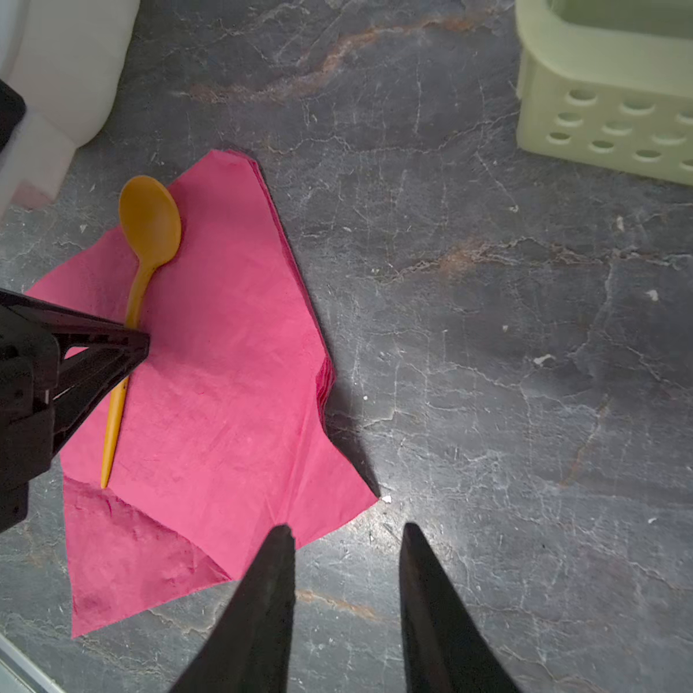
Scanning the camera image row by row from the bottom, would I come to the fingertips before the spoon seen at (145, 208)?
yes
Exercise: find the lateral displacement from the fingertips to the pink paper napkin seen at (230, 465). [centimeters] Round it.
left 6 centimeters
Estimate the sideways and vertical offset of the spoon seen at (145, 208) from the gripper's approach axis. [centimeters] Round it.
left 11 centimeters / up 5 centimeters
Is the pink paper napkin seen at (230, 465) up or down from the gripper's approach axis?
down
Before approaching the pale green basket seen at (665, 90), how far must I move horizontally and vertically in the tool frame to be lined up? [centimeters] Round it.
right 7 centimeters / up 9 centimeters
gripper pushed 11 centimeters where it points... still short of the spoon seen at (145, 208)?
yes
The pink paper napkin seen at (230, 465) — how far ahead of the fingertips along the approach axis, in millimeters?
97 millimeters
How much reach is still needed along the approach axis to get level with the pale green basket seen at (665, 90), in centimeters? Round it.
3 centimeters
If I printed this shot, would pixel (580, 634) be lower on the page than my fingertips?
yes
